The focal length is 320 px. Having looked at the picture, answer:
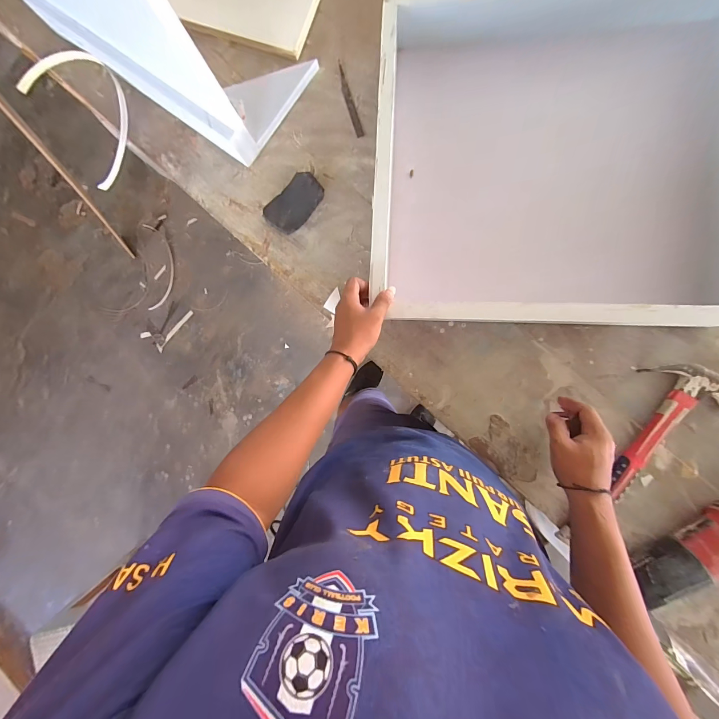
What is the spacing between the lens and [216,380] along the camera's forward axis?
143.4 cm

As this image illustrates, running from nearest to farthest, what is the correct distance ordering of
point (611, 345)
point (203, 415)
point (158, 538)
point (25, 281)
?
point (158, 538)
point (611, 345)
point (203, 415)
point (25, 281)

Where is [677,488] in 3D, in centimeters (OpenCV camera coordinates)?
(47.4, 19.2, 48.1)

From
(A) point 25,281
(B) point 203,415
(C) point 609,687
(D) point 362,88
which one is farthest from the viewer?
(A) point 25,281

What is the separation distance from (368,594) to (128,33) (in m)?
0.851

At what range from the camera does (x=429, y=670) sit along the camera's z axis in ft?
0.529

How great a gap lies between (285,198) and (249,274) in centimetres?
98.9

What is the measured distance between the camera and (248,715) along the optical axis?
0.139 meters

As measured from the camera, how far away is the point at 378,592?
0.188 metres

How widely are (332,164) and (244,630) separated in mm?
632

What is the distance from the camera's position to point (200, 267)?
1508 mm

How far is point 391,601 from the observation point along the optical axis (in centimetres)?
18.5

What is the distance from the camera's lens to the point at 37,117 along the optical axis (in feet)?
5.703

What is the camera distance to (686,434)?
0.485 metres

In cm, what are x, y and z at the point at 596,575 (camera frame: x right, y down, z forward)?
(26.1, 23.9, 35.6)

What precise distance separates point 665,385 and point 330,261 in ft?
1.822

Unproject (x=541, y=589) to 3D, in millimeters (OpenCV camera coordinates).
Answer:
(133, 167, 235)

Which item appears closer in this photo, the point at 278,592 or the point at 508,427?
the point at 278,592

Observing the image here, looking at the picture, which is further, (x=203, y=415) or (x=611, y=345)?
(x=203, y=415)

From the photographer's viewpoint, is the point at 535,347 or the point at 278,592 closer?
the point at 278,592

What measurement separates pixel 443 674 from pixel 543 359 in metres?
0.459

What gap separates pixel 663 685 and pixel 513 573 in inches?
9.01

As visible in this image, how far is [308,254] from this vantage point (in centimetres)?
56.5
